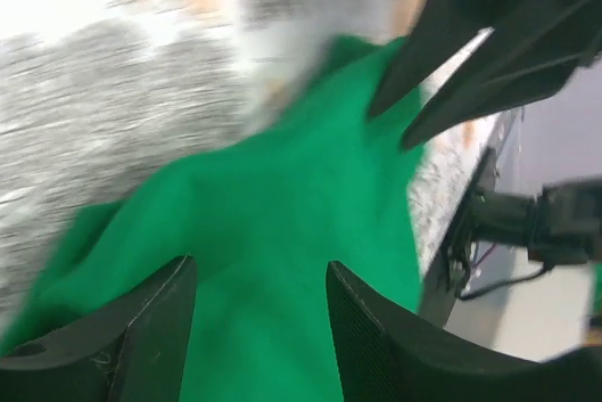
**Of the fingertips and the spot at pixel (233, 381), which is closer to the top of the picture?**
the fingertips

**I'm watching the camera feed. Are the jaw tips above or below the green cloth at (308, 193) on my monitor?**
below

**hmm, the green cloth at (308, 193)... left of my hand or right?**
right

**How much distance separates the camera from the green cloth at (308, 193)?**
184mm

